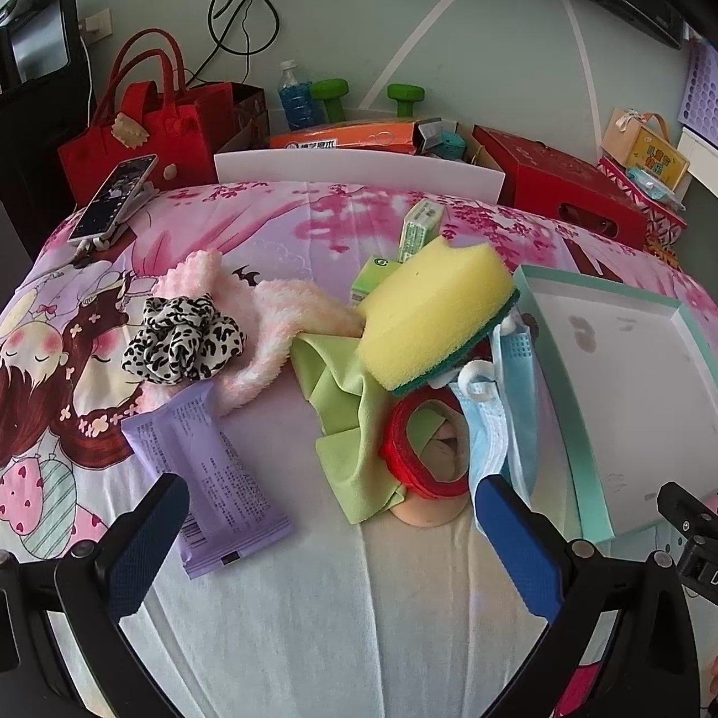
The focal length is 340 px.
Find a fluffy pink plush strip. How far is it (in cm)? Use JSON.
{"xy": [274, 310], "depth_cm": 19.5}
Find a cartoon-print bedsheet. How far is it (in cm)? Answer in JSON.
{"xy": [381, 617], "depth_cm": 14.2}
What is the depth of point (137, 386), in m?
0.219
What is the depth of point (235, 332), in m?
0.191
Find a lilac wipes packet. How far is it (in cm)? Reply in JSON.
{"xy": [231, 522], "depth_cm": 15.4}
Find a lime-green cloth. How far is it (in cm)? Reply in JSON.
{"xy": [336, 402], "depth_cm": 18.8}
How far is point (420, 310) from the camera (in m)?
0.131
